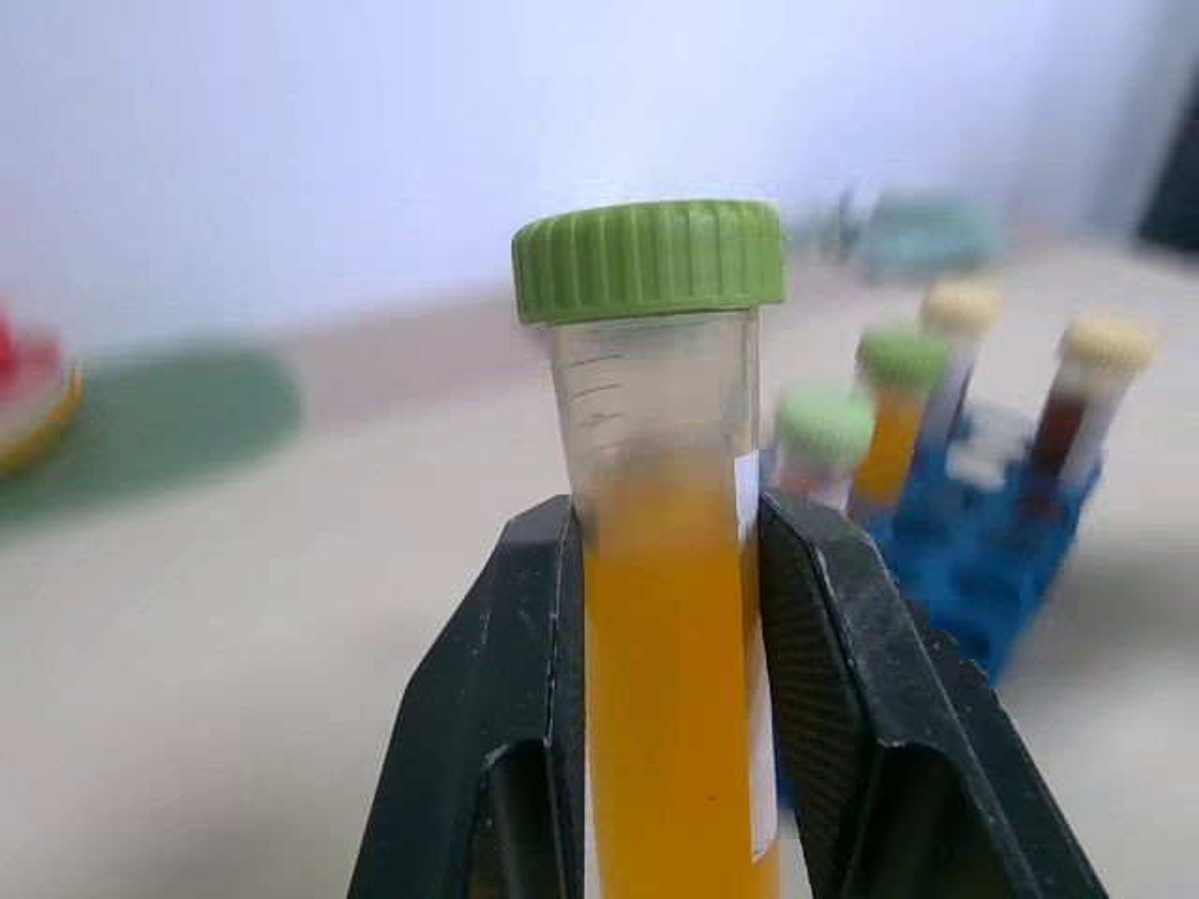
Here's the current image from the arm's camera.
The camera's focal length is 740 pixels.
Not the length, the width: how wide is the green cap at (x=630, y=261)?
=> About 1.1 cm.
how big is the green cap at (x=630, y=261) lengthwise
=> About 3.1 cm.
